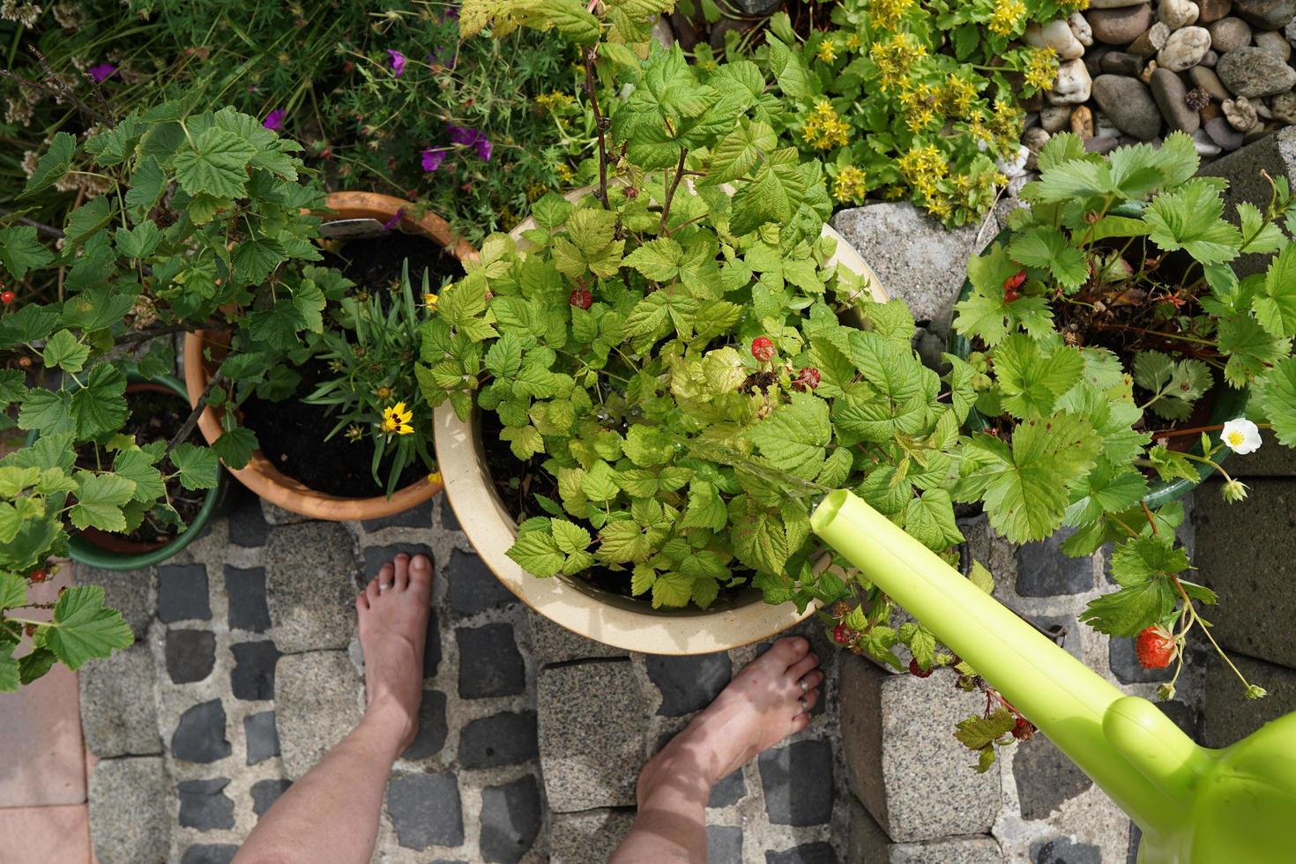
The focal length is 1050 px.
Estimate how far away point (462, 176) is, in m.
1.367
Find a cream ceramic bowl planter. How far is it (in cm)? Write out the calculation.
Location: (577, 593)
Opposite edges: (449, 496), (814, 609)
Apparent span = sqrt((814 - 449)^2 + (609 - 496)^2) = 382 px
Actual span ≈ 43.1 cm
Distance = focal length * actual span / apparent span = 1050 * 43.1 / 382 = 118.5 cm
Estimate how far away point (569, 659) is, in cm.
148.1
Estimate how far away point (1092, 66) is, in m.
1.471
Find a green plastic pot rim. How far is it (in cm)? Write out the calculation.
Location: (1218, 410)
Opposite edges: (964, 283), (1224, 458)
Apparent span = sqrt((1224 - 964)^2 + (458 - 283)^2) = 313 px
Actual span ≈ 33.9 cm
Distance = focal length * actual span / apparent span = 1050 * 33.9 / 313 = 113.7 cm
